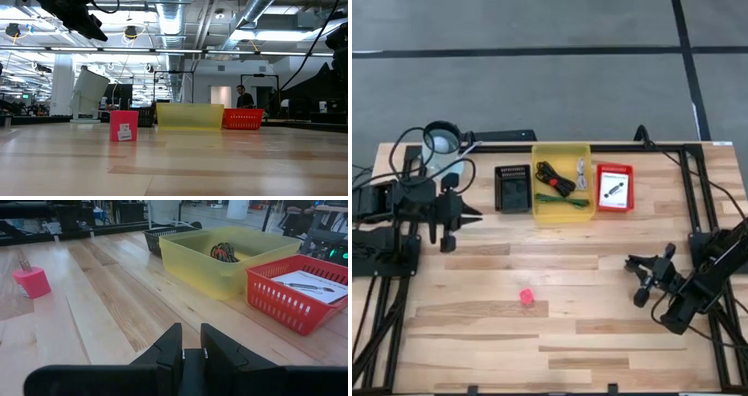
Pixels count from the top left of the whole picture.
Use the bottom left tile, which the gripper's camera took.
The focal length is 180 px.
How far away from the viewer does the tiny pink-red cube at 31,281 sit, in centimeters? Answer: 26.7 cm
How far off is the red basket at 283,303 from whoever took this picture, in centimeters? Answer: 22.5 cm
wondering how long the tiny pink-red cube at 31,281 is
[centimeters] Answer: 6.3 cm
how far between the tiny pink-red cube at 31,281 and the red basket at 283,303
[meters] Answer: 0.360 m
